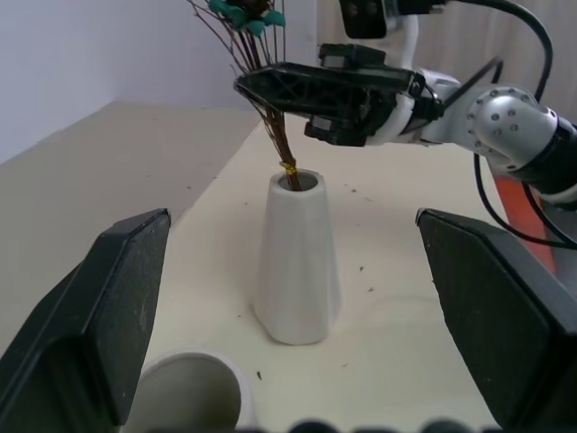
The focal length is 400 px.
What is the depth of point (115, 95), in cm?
93.2
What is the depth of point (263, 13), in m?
0.212
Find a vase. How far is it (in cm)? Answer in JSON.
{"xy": [298, 296], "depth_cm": 31.0}
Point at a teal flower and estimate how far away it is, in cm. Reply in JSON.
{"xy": [245, 7], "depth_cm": 20.9}
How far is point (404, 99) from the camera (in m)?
0.253
